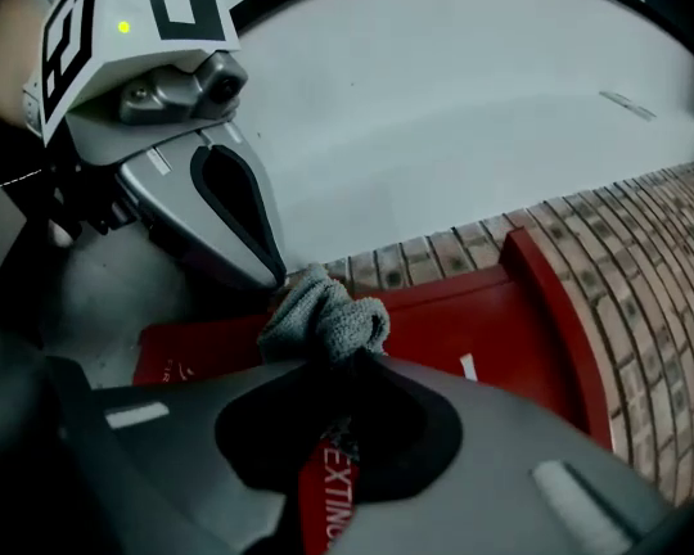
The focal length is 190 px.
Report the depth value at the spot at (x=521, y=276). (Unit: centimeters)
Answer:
~11.1 cm.
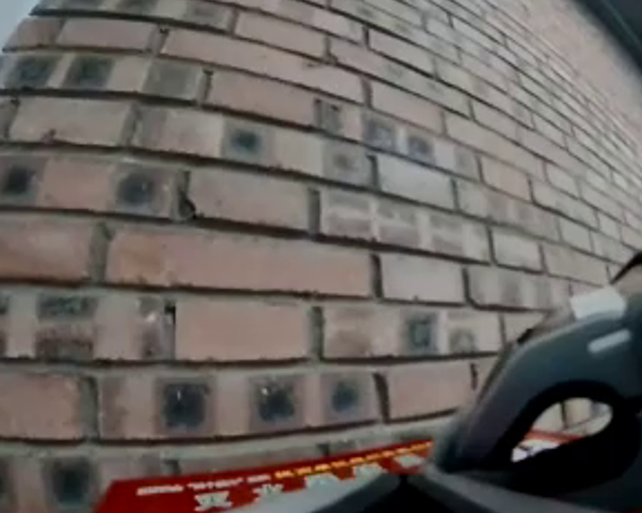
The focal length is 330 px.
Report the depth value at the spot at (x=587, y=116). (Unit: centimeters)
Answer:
~71.8 cm.
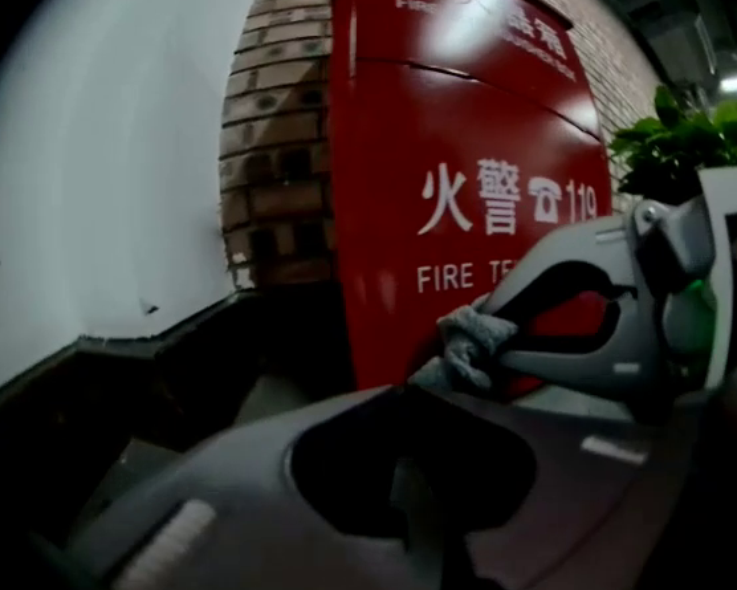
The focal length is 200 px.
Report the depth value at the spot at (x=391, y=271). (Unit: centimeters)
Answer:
~13.0 cm.
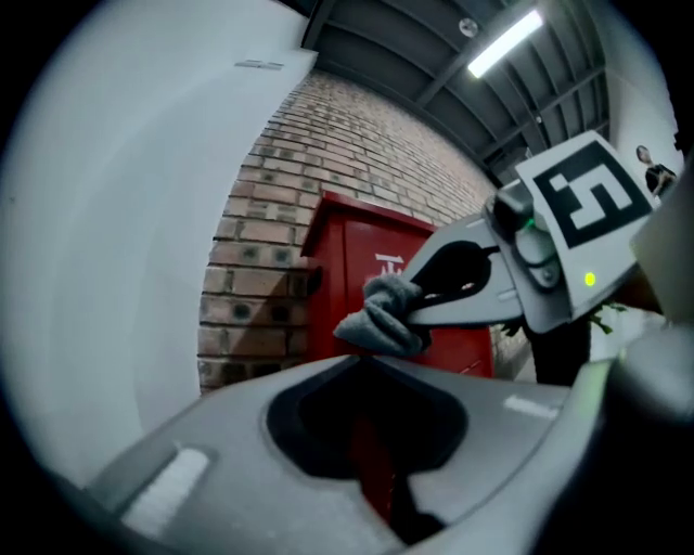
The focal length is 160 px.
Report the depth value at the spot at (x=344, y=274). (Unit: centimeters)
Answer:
~17.2 cm.
